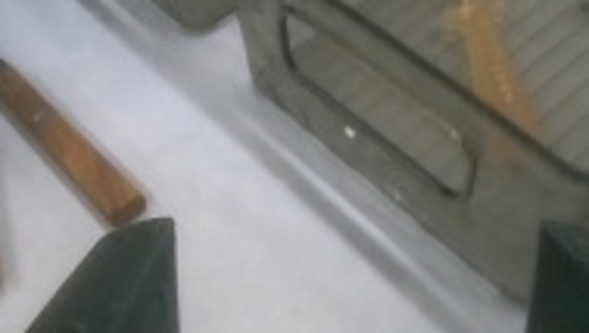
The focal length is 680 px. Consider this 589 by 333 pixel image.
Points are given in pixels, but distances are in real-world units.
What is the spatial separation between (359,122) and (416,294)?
6.1cm

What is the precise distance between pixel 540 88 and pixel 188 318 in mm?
162

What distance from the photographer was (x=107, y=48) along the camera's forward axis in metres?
0.311

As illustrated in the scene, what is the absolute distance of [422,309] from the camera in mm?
222

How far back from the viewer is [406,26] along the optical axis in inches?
11.71

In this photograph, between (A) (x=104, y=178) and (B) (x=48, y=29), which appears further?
(B) (x=48, y=29)

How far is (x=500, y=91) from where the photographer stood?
10.29 inches

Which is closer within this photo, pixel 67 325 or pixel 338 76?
pixel 67 325

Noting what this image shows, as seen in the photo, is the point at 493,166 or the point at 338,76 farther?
the point at 338,76

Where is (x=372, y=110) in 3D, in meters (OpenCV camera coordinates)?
(0.031, -0.022, 0.271)

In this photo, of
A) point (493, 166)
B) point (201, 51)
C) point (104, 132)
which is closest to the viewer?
point (493, 166)

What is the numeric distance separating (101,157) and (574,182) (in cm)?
17.2

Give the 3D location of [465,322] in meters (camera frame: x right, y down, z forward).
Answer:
(0.056, 0.051, 0.218)

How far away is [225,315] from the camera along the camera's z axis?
226 millimetres

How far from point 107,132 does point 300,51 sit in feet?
0.288

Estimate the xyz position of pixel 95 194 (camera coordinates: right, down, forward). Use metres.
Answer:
(-0.074, 0.011, 0.250)

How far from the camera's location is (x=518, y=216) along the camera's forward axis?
0.186 metres

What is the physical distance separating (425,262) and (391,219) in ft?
0.069

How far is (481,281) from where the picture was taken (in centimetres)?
22.5

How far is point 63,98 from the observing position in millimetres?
295

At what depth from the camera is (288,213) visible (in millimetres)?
249

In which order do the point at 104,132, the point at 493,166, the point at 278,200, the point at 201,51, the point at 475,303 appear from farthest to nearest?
the point at 201,51 → the point at 104,132 → the point at 278,200 → the point at 475,303 → the point at 493,166

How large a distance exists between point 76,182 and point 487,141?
0.154 m
